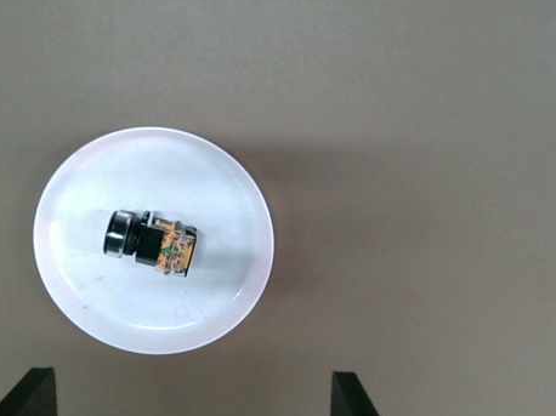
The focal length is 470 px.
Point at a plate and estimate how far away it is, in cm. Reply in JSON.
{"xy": [168, 172], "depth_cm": 36.6}
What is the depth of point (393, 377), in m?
0.417
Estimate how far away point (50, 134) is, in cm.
36.0
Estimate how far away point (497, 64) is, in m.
0.352
